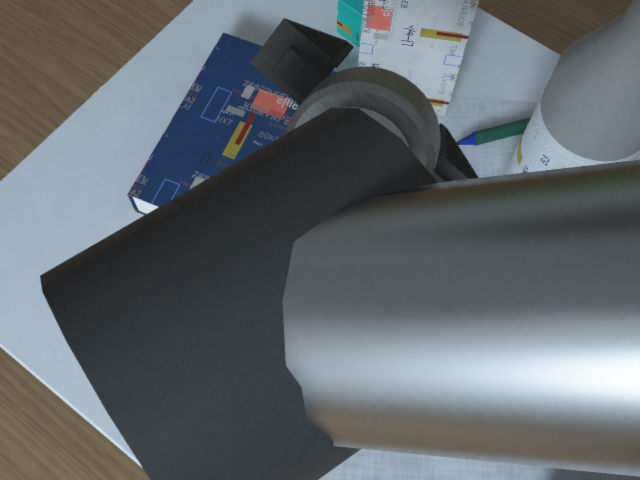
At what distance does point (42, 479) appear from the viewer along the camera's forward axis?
1.257 m

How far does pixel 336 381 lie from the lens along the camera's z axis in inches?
6.61

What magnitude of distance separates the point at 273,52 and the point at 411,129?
79 mm

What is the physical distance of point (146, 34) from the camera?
5.342 ft

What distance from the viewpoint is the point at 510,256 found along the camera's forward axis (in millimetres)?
148

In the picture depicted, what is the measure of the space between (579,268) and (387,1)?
46.7 centimetres

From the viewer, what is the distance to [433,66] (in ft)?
2.066

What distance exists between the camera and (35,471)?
1262 millimetres

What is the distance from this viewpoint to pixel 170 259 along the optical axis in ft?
0.589

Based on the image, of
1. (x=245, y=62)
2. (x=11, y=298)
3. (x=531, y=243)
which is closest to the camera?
(x=531, y=243)

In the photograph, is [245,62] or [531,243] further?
[245,62]

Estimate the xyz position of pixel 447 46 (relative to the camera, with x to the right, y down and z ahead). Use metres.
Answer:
(0.101, -0.153, 0.604)

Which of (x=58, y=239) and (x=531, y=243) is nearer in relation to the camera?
(x=531, y=243)

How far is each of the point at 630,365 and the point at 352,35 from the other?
2.033 ft

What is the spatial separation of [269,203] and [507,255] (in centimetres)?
6.2

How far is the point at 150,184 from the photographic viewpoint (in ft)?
2.044

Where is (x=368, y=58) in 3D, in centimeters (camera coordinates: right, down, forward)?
(4.0, -15.1, 63.3)

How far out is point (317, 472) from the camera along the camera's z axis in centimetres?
19.4

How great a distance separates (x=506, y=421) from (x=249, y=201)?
0.080m

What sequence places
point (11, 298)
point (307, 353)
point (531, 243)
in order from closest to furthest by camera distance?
1. point (531, 243)
2. point (307, 353)
3. point (11, 298)

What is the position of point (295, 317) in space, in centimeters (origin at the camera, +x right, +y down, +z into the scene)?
(-0.6, 1.7, 17.2)

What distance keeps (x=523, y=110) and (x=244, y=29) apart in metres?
0.273

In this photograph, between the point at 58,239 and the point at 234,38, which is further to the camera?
the point at 234,38
